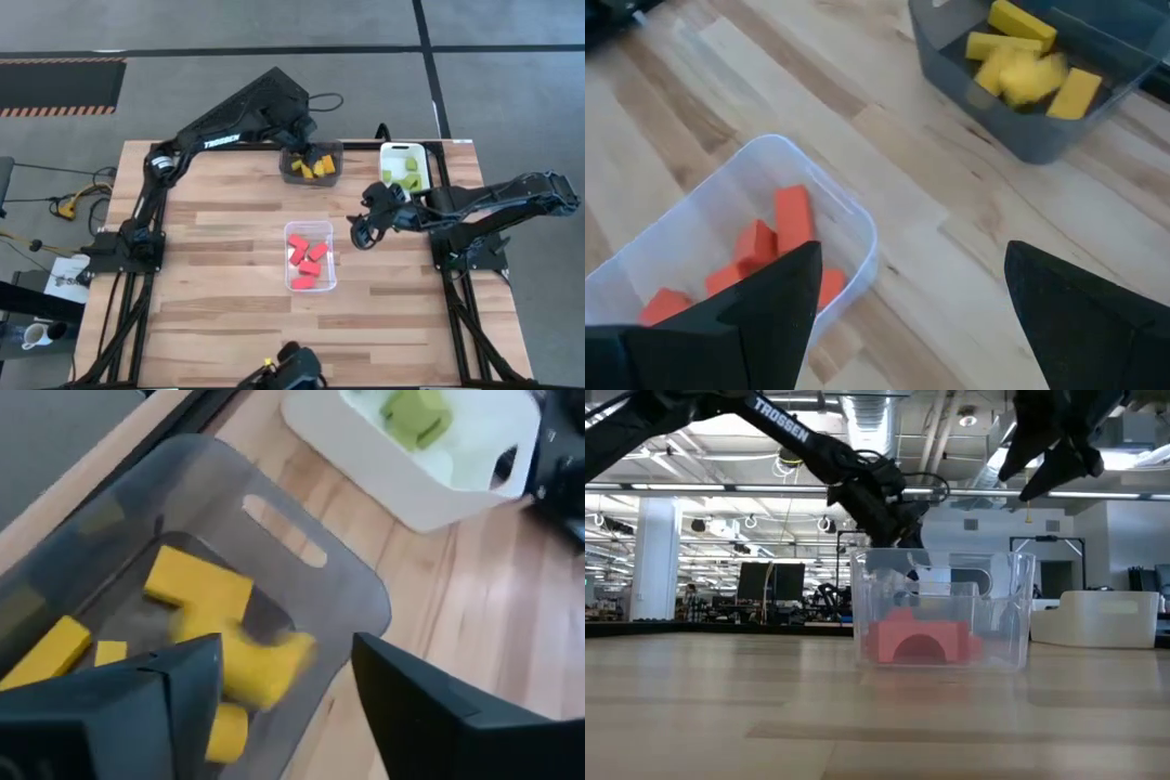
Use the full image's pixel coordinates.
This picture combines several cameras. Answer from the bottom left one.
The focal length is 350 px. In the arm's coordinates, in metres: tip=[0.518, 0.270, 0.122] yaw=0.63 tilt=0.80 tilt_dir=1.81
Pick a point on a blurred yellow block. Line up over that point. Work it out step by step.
Blurred yellow block: pixel (270, 664)
Where the gripper would land: (204, 686)
Offset right in the picture ≈ 0.024 m
Offset up in the picture ≈ 0.007 m
Picture right, in the arm's axes = (cos(yaw), sin(yaw)) = (cos(0.63), sin(0.63)) = (0.808, 0.589)
Picture up, in the arm's axes = (-sin(yaw), cos(yaw)) = (-0.589, 0.808)
Move = offset right × picture right + offset up × picture up = 0.024 × (0.808, 0.589) + 0.007 × (-0.589, 0.808) = (0.015, 0.020) m
New position = tip + move = (0.518, 0.270) + (0.015, 0.020) = (0.533, 0.290) m
Length of the move = √(0.015² + 0.020²) = 0.025 m
Lined up already (within 0.02 m)? 0.025 ≥ 0.02, so no
